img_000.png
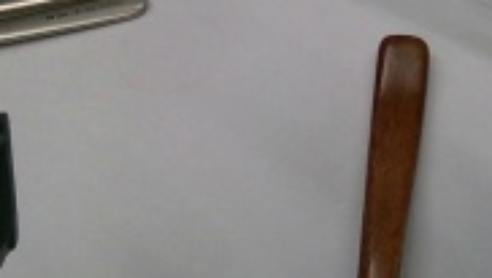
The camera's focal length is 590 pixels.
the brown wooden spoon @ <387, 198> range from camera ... 6 inches.
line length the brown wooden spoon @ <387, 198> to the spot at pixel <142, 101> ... 3 inches.
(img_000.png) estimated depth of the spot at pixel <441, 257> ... 6 inches.
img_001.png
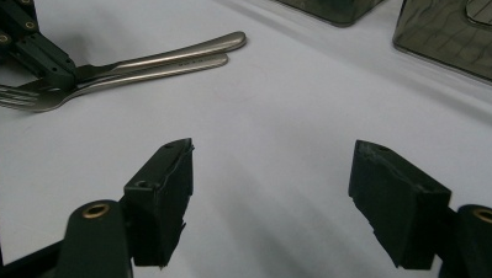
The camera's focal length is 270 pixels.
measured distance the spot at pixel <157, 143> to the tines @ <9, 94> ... 6 inches.
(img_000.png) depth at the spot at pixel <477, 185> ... 6 inches.
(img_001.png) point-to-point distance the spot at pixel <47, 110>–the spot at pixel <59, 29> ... 6 inches.
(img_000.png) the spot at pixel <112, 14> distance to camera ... 9 inches.
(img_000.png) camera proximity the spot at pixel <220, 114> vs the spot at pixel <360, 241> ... The spot at pixel <360, 241>.
